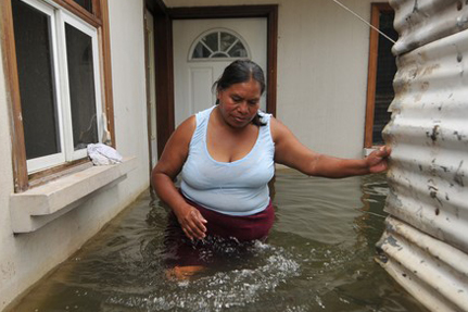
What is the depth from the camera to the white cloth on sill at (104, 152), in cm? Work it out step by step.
Edges: (87, 156), (119, 153)
True size across the line of sight ≈ 24.7 cm
Size in pixels = √((119 - 87)² + (156 - 153)²) = 32 px
Focal length ≈ 420 px
Distance = focal length × true size / size in pixels = 420 × 24.7 / 32 = 324.2 cm
